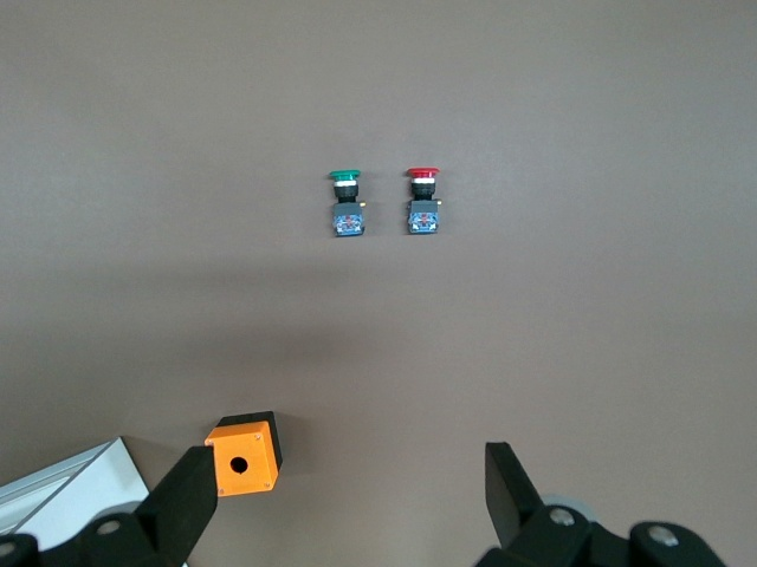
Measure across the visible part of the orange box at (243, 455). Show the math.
Physical size ~ 9.8 cm
Edges: (238, 416), (249, 493)
Size in the image = sqrt((249 - 238)**2 + (493 - 416)**2) = 78 px
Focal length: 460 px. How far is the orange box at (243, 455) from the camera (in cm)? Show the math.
Depth = focal length * physical size / size in the image = 460 * 9.8 / 78 = 57.8 cm
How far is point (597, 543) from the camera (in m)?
0.100
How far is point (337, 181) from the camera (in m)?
0.547
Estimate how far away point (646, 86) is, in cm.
55.0
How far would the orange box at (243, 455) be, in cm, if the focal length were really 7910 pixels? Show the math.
Depth = focal length * physical size / size in the image = 7910 * 9.8 / 78 = 993.8 cm
